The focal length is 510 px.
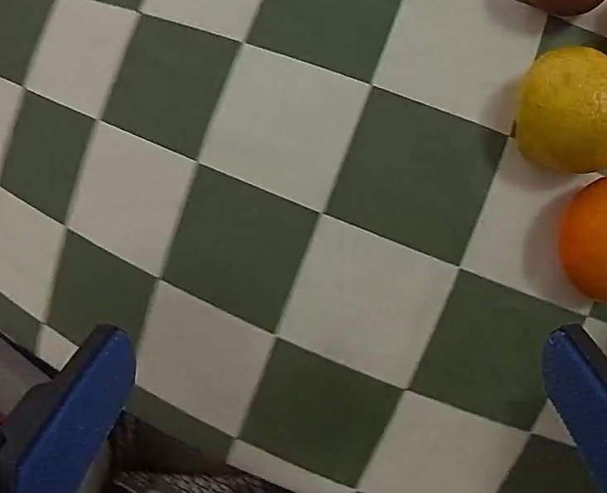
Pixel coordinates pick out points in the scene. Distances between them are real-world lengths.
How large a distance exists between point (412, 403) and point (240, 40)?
0.747ft

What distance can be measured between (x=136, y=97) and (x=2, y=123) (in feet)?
0.412

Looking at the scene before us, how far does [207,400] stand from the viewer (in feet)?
0.982

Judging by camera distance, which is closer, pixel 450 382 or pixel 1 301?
pixel 450 382

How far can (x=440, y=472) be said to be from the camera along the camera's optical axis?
0.885 ft

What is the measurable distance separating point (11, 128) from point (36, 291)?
0.119 m

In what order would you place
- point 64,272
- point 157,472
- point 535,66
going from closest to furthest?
point 535,66
point 64,272
point 157,472

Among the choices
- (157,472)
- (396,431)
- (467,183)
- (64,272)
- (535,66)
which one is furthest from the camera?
(157,472)

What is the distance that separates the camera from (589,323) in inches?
9.52

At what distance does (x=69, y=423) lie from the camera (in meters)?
0.084

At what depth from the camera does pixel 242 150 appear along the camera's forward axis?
0.278 m

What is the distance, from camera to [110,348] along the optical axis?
0.334 ft

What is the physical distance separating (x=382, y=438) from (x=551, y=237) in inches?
5.77

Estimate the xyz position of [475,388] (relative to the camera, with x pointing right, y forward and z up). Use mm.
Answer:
(93, 260, -80)

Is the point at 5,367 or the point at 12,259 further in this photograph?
the point at 5,367

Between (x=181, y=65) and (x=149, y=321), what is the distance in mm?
157

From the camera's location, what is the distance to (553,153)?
215 mm

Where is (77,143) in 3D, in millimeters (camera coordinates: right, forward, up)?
(-150, 305, 64)

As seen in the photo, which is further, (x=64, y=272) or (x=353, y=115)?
(x=64, y=272)

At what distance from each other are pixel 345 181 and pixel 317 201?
0.019 meters

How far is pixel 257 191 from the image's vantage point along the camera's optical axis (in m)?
0.278

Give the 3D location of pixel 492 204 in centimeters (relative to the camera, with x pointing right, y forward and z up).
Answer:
(9.8, 24.9, 2.0)

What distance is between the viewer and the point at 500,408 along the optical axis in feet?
0.846
